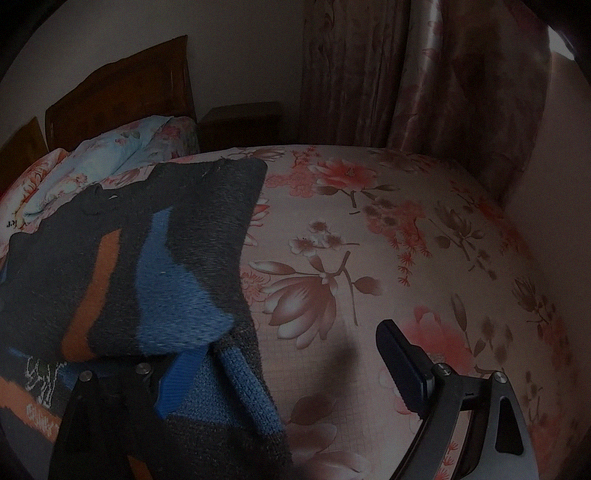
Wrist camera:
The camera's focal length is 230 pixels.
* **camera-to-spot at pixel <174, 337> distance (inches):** 3.4
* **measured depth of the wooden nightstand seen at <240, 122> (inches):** 44.0
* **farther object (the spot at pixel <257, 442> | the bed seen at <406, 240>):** bed seen at <406, 240>
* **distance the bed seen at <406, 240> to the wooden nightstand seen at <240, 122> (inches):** 50.0
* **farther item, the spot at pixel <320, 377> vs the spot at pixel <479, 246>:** spot at pixel <479, 246>
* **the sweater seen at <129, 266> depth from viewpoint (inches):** 5.4
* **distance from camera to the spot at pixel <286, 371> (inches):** 4.7
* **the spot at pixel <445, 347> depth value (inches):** 4.9
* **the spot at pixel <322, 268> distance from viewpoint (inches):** 6.5
